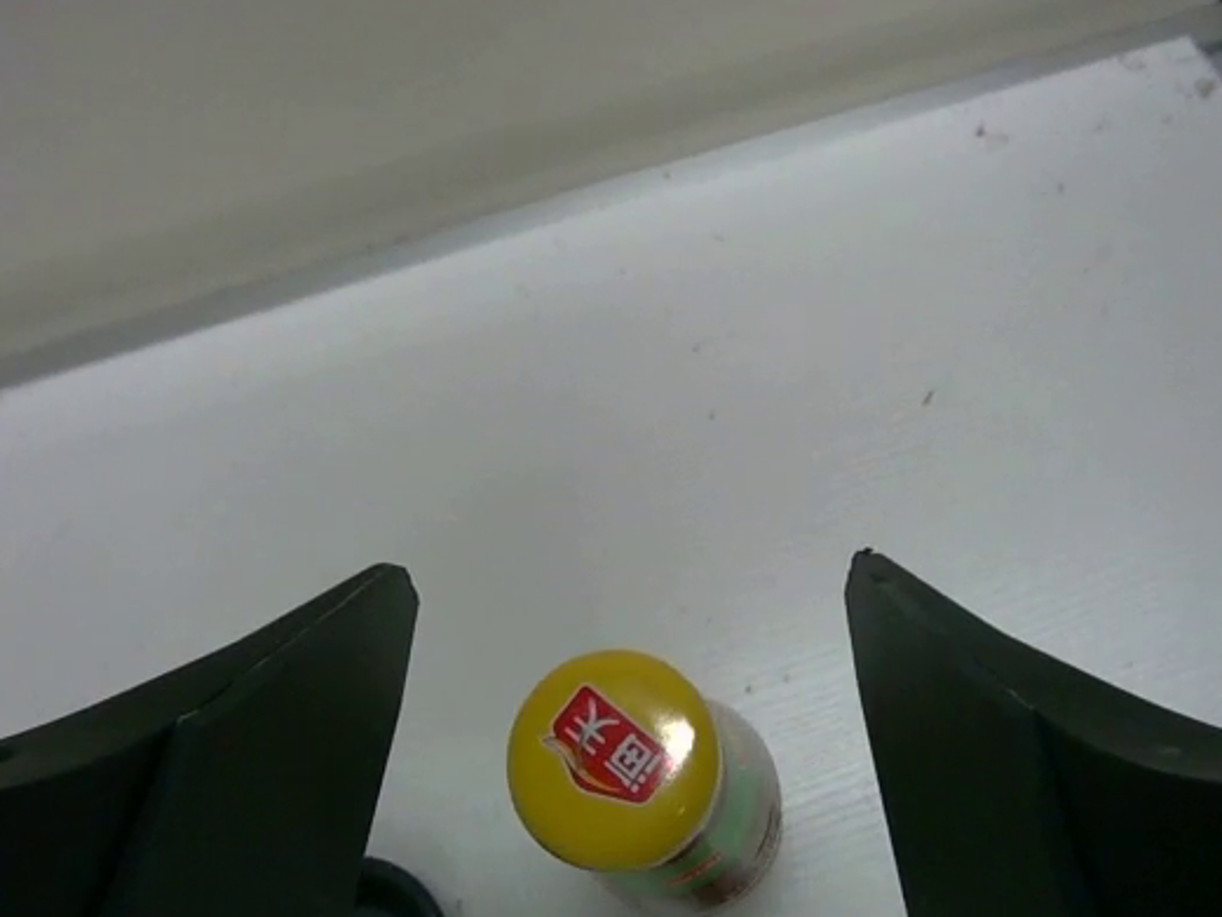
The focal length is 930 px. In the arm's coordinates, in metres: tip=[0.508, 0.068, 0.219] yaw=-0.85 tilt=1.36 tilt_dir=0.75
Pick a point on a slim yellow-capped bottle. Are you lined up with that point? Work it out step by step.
Slim yellow-capped bottle: pixel (613, 758)
Spot straight below the gripper: (722, 776)
Error right in the picture ~ -0.002 m
Error up in the picture ~ -0.027 m
Picture right, in the arm's axes = (cos(yaw), sin(yaw)) = (cos(-0.85), sin(-0.85)) = (0.660, -0.751)
Picture up, in the arm's axes = (-sin(yaw), cos(yaw)) = (0.751, 0.660)
Move = error right * picture right + error up * picture up = -0.002 * (0.660, -0.751) + (-0.027) * (0.751, 0.660) = (-0.022, -0.016) m
Goal = tip + move = (0.508, 0.068) + (-0.022, -0.016) = (0.486, 0.052) m
Distance to move = sqrt((-0.022)**2 + (-0.016)**2) = 0.027 m
Lined up (within 0.02 m)? 0.027 >= 0.02, so no
